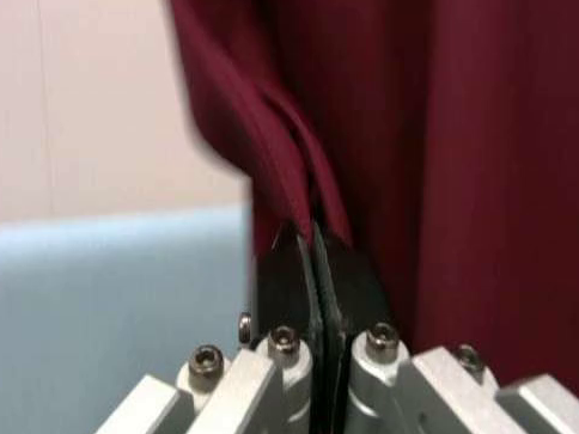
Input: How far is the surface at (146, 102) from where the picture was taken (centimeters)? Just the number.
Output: 66.4
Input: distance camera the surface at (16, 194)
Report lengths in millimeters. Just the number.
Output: 530
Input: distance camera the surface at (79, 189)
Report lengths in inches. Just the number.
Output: 23.3
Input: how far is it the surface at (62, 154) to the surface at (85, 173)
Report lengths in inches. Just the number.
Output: 1.5
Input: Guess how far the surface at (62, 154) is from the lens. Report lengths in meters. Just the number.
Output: 0.574
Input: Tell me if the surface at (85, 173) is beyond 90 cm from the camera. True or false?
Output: False
